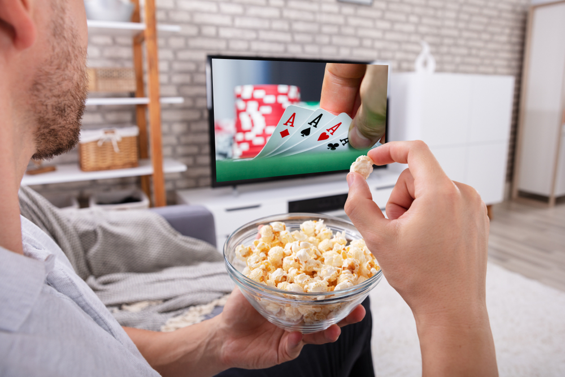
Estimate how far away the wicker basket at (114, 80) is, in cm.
221.9
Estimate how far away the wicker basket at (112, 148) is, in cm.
218.4
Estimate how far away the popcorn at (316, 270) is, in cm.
61.9
